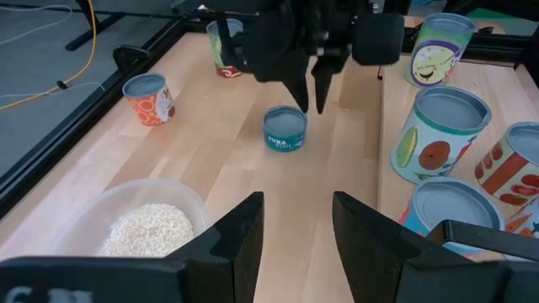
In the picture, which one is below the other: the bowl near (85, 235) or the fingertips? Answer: The bowl near (85, 235)
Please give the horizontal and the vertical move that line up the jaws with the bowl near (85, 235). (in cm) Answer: Left: 20.8 centimetres, down: 12.3 centimetres
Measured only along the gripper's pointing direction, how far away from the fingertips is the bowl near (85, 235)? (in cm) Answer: Approximately 14.2 centimetres
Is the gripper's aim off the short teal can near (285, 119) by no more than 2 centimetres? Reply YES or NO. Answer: NO
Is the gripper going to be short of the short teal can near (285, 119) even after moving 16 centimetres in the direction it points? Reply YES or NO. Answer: YES
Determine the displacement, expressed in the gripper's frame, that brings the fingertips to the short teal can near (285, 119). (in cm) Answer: Right: 0.8 centimetres, down: 3.1 centimetres, forward: 29.0 centimetres
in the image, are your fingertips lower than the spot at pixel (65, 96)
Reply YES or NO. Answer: YES
